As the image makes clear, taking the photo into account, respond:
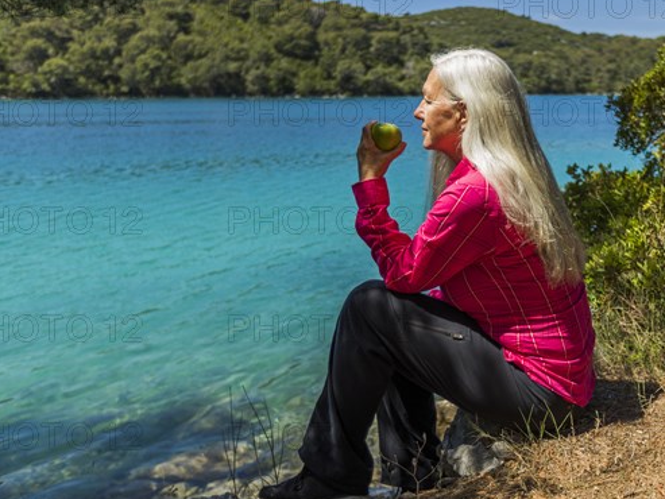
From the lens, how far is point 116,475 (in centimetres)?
490

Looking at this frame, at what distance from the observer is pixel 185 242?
539 inches

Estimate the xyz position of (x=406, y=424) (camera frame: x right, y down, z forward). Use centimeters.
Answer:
(31, 73, 305)

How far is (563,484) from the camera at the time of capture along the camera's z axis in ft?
8.60

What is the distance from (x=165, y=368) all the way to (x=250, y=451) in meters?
2.35

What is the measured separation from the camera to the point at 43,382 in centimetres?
698

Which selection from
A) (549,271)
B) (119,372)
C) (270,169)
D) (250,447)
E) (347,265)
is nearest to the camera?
(549,271)

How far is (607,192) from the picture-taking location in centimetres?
499

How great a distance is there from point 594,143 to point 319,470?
111 feet

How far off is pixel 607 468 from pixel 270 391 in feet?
13.6

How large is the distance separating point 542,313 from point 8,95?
279ft

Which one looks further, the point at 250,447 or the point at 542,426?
the point at 250,447

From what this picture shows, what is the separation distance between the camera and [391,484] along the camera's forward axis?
307 centimetres

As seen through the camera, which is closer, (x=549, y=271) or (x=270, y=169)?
(x=549, y=271)

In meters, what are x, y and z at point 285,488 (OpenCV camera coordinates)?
(-0.19, 0.94, 2.89)

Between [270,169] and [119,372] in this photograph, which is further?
[270,169]

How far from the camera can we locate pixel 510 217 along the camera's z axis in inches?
96.6

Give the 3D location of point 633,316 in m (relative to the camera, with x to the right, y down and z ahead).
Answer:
(1.69, 0.38, 4.06)

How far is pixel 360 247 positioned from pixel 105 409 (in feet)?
23.8

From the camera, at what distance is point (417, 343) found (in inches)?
105

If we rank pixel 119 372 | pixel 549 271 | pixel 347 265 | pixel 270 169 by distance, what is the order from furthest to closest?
pixel 270 169 → pixel 347 265 → pixel 119 372 → pixel 549 271

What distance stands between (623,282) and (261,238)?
10484mm

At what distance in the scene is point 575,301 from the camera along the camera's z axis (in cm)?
266
